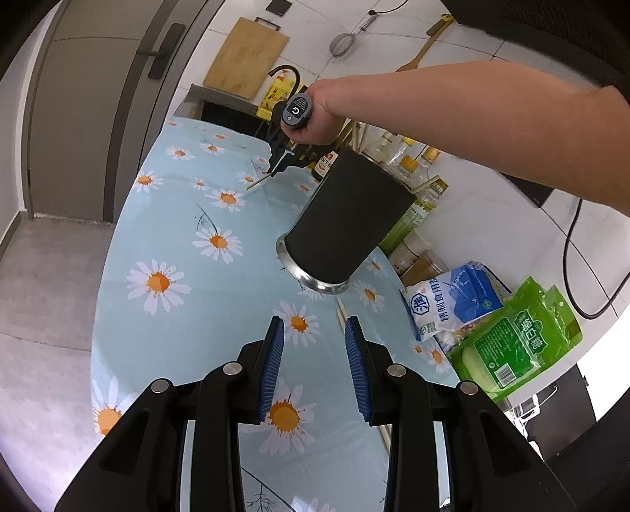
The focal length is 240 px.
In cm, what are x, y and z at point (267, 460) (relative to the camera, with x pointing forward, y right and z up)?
(12.9, -3.6, -15.0)

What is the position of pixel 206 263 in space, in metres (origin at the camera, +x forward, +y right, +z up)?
(0.242, -0.116, -0.007)

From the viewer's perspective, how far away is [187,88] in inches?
31.16

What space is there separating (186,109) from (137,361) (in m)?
0.776

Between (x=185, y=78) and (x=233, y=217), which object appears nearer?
(x=233, y=217)

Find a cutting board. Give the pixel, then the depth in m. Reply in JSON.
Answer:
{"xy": [246, 59], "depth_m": 0.779}

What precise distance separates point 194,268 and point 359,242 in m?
0.186

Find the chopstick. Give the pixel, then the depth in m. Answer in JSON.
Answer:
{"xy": [257, 182], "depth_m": 0.442}

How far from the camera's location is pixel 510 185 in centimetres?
34.8

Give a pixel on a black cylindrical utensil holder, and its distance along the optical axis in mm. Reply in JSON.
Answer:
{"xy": [344, 224], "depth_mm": 268}

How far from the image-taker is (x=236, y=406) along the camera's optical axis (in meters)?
0.063

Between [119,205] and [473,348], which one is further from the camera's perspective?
[119,205]

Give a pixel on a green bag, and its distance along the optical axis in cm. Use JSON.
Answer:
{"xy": [516, 338], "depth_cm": 28.0}

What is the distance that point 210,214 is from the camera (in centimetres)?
30.5

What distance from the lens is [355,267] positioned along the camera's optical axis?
1.062 feet

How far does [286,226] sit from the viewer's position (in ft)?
1.267

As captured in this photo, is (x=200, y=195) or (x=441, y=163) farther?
(x=441, y=163)

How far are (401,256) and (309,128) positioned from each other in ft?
1.016

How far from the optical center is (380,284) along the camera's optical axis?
1.358 ft

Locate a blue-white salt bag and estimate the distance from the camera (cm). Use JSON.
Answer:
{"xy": [452, 299], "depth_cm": 37.4}

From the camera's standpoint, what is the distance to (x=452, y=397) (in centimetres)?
6.5

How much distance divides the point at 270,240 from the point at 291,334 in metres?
0.147
